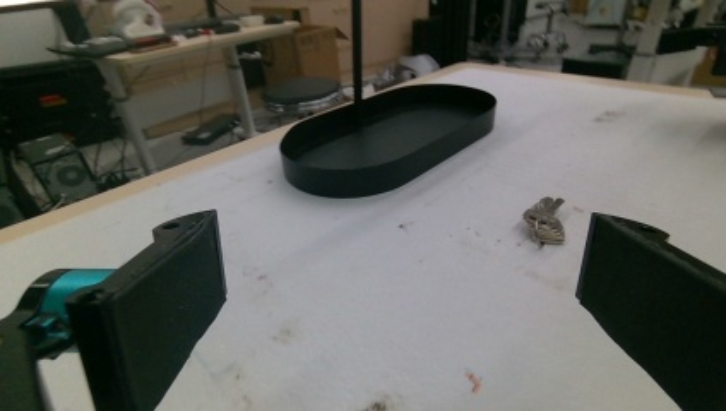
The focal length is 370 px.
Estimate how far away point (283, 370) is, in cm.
18.7
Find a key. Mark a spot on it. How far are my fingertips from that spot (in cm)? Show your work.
Where the fingertips would meet: at (396, 226), depth ≈ 11.2 cm
Key: at (545, 223), depth ≈ 27.6 cm
Forward = object depth − fingertip depth = 27.6 − 11.2 = 16.4 cm
Right of the fingertips ≈ 12.7 cm
Down from the fingertips ≈ 0.7 cm
Total distance = √(forward² + right² + down²) = √(16.4² + 12.7² + 0.7²) = 20.8 cm
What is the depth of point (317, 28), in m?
2.289
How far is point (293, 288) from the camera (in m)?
0.240
